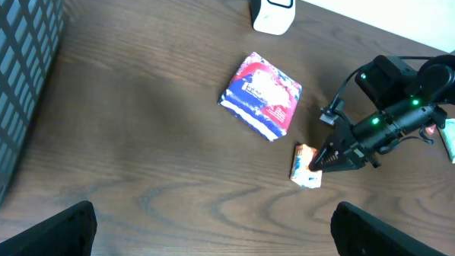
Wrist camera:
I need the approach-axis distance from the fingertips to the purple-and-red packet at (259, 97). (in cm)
36.8 cm

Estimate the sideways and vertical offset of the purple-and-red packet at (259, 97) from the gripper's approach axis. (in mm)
87 mm to the right, 81 mm down

